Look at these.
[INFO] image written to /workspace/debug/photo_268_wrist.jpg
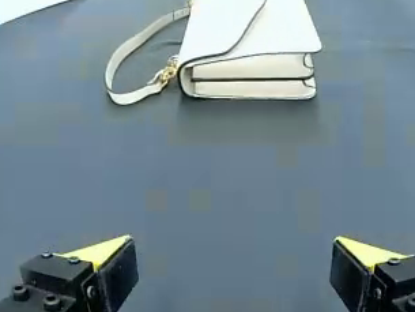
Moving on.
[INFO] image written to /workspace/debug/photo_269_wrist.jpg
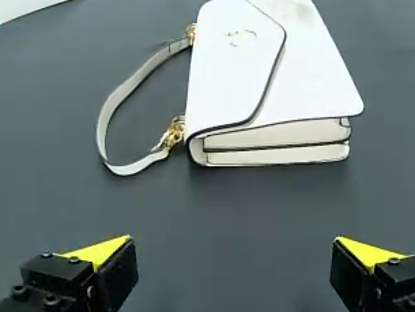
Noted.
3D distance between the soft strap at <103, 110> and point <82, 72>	11.3 cm.
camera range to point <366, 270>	7.6 cm.
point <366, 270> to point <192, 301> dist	14.7 cm.
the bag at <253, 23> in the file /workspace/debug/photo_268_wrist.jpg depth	27.3 cm.
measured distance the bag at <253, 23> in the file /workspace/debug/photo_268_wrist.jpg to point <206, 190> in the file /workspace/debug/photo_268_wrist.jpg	17.4 cm.
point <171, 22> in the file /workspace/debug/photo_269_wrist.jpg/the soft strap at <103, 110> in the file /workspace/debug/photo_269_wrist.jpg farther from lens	Point <171, 22> in the file /workspace/debug/photo_269_wrist.jpg.
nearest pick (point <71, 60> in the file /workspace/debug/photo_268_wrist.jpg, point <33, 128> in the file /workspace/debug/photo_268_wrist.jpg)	Point <33, 128> in the file /workspace/debug/photo_268_wrist.jpg.
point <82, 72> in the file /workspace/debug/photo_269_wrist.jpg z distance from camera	35.6 cm.
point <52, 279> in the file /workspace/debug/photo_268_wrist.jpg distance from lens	7.1 cm.
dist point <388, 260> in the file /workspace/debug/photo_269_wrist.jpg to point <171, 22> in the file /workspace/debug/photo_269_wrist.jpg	41.1 cm.
